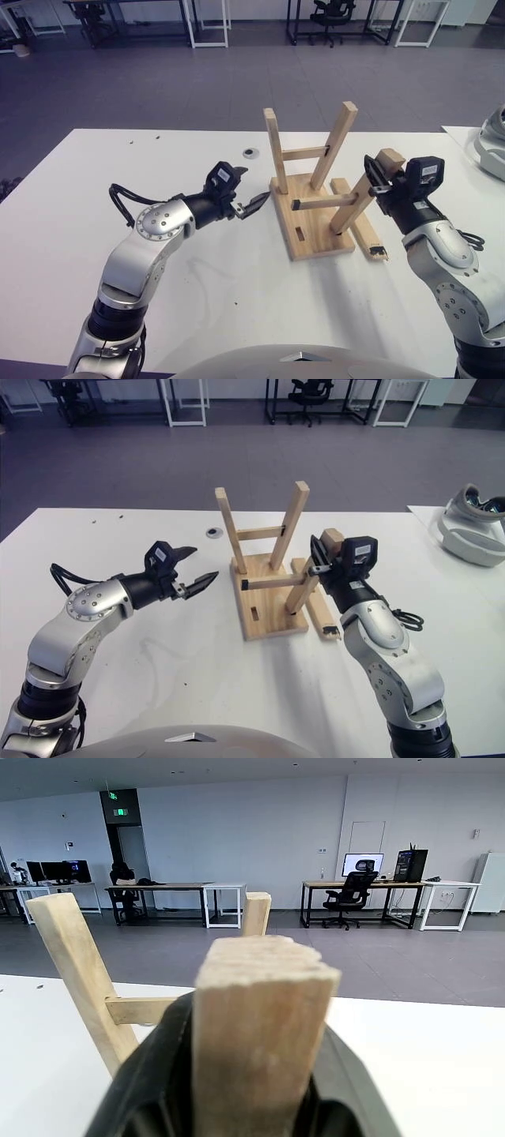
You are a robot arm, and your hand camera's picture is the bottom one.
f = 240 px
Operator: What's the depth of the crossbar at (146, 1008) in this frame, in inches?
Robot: about 6.6 inches
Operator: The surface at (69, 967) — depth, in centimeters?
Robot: about 14.9 centimeters
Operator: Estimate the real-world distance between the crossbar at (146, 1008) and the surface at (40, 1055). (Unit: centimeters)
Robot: about 26.6 centimeters
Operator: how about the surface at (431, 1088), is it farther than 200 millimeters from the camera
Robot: yes
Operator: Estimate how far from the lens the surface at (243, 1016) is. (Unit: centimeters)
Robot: about 5.7 centimeters
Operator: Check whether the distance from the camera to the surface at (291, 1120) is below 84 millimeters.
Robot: yes
